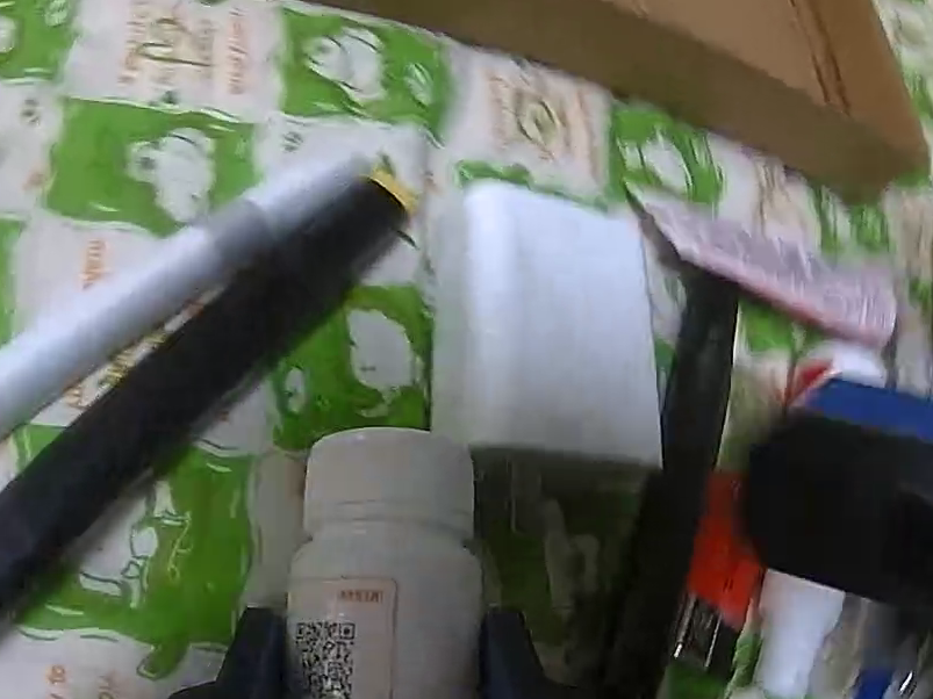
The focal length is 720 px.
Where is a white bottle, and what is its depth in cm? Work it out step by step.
Position in the image: (386, 596)
Endpoints: (288, 602), (482, 610)
Apparent size = sqrt((482 - 288)^2 + (610 - 602)^2) = 194 px
Physical size ≈ 3.1 cm
Distance from the camera = focal length * physical size / apparent size = 720 * 3.1 / 194 = 11.5 cm
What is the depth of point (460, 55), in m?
0.170
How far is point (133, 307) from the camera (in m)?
0.122
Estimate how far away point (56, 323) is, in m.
0.116
